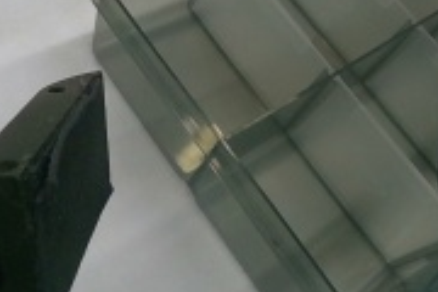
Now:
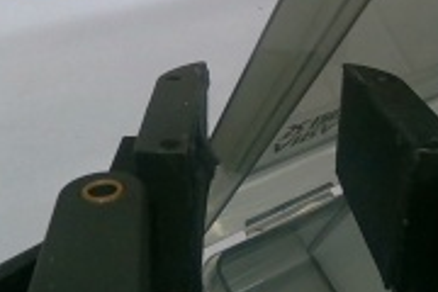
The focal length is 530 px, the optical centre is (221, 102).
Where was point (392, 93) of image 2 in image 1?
on the gripper
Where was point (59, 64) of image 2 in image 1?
out of view
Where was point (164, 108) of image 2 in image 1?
on the gripper
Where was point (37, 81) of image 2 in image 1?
out of view
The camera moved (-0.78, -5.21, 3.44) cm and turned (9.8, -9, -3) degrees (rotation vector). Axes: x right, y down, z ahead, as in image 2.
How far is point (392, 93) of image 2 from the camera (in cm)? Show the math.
In image 1: it moves with the camera, so can't triangulate
Estimated depth: about 8.4 cm
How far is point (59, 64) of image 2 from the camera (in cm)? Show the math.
In image 1: out of view, so can't triangulate
Estimated depth: about 21.3 cm
